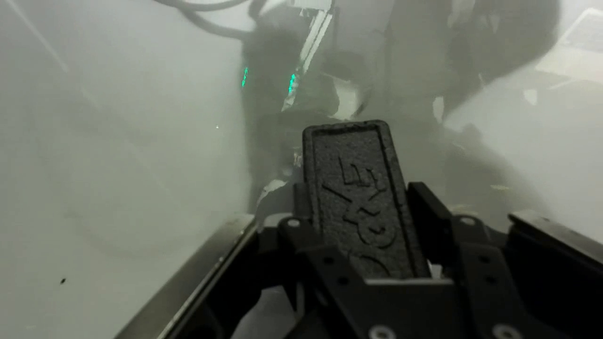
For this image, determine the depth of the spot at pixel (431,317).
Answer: 8.3 cm
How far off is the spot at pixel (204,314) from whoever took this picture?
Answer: 8.3 cm
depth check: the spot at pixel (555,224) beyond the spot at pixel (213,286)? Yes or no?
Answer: yes
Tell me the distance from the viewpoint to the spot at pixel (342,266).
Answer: 9.2 cm
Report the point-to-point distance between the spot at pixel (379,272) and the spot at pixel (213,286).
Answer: 7.4 cm
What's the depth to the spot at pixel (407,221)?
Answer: 15.0 cm
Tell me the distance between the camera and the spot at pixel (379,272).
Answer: 13.9 cm
